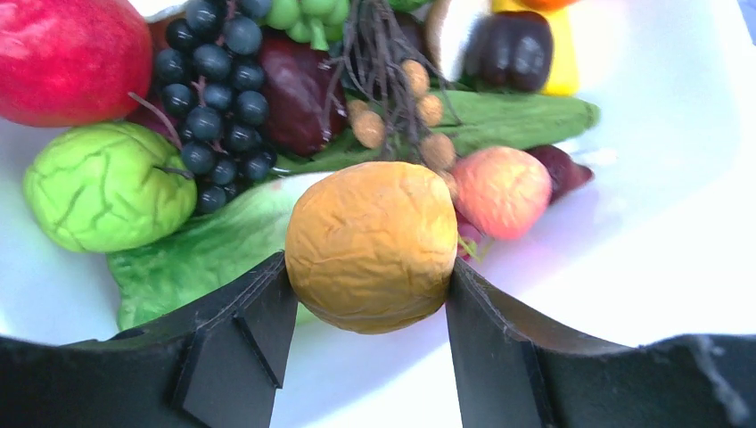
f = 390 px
In reality, the food at pixel column 368, row 280 is 5 centimetres wide.
In the depth comparison of the red apple at pixel column 74, row 42 and the food at pixel column 368, row 280, the closer one is the food.
The segment joining the red apple at pixel column 74, row 42 and the food at pixel column 368, row 280 has a length of 15 centimetres.
